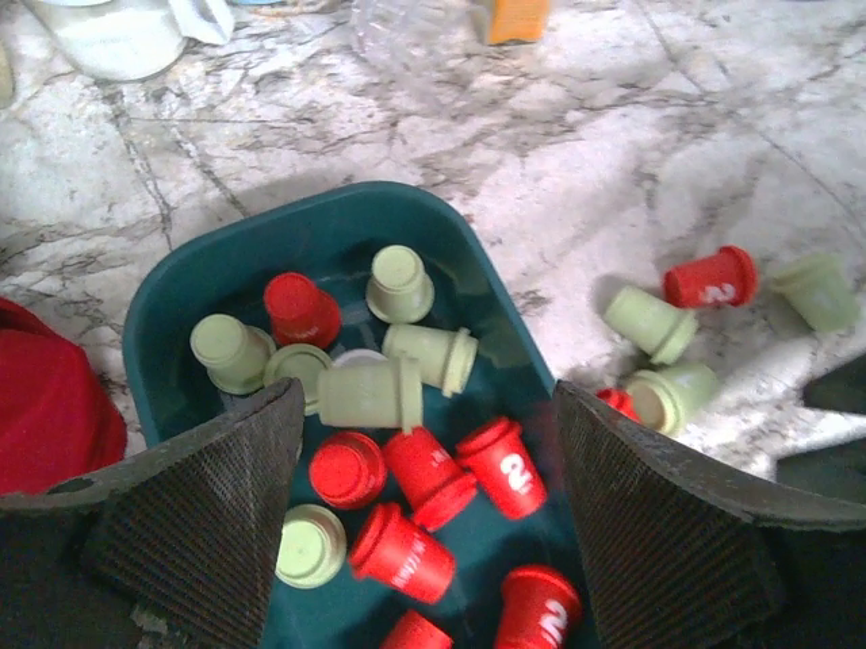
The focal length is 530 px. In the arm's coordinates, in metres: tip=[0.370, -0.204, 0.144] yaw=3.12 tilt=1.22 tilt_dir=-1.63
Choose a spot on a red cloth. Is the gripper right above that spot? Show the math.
Red cloth: pixel (61, 425)
Where the gripper would land: (399, 431)
Gap right in the picture: about -0.160 m
Gap up in the picture: about 0.006 m
Picture right, in the arm's axes = (cos(yaw), sin(yaw)) = (cos(3.12), sin(3.12)) = (-1.000, 0.022)
Picture up, in the arm's axes = (-sin(yaw), cos(yaw)) = (-0.022, -1.000)
Move = gap right * picture right + gap up * picture up = -0.160 * (-1.000, 0.022) + 0.006 * (-0.022, -1.000) = (0.160, -0.010) m
Target = tip + move = (0.370, -0.204) + (0.160, -0.010) = (0.530, -0.214) m
Length of the move = sqrt(0.160^2 + (-0.010)^2) = 0.160 m
Lined up (within 0.02 m)? 0.160 >= 0.02, so no
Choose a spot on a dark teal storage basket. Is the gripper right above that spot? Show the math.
Dark teal storage basket: pixel (326, 237)
Where the gripper would land: (399, 431)
Gap right in the picture: about -0.039 m
Gap up in the picture: about 0.100 m
Picture right, in the arm's axes = (cos(yaw), sin(yaw)) = (cos(3.12), sin(3.12)) = (-1.000, 0.022)
Picture up, in the arm's axes = (-sin(yaw), cos(yaw)) = (-0.022, -1.000)
Move = gap right * picture right + gap up * picture up = -0.039 * (-1.000, 0.022) + 0.100 * (-0.022, -1.000) = (0.037, -0.101) m
Target = tip + move = (0.370, -0.204) + (0.037, -0.101) = (0.407, -0.305) m
Length of the move = sqrt(0.037^2 + (-0.101)^2) = 0.108 m
Lined up (within 0.02 m)? 0.108 >= 0.02, so no
